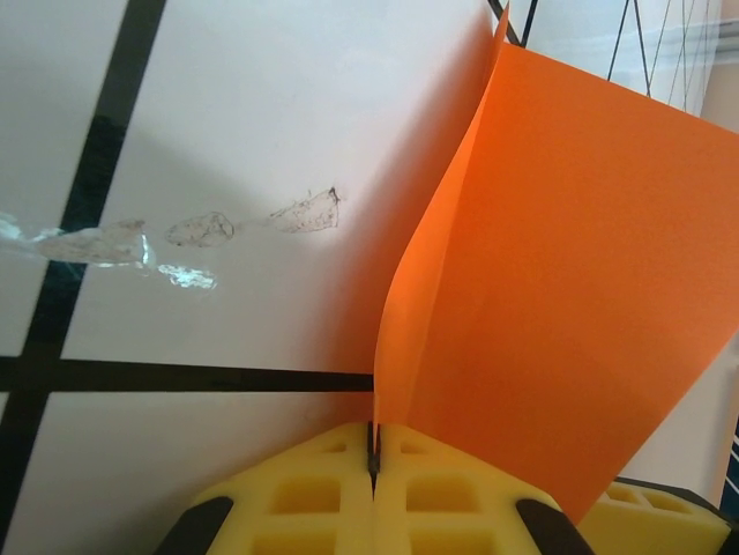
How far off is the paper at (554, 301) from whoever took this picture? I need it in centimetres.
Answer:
Approximately 10.3 centimetres.
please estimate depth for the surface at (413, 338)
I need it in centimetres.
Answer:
Depth: 10.5 centimetres.
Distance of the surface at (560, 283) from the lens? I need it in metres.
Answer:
Roughly 0.103 metres.
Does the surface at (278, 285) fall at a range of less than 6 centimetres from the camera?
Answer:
No
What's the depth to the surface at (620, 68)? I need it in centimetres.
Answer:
I'd say 23.2 centimetres.
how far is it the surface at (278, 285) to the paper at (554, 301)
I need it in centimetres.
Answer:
6.3 centimetres
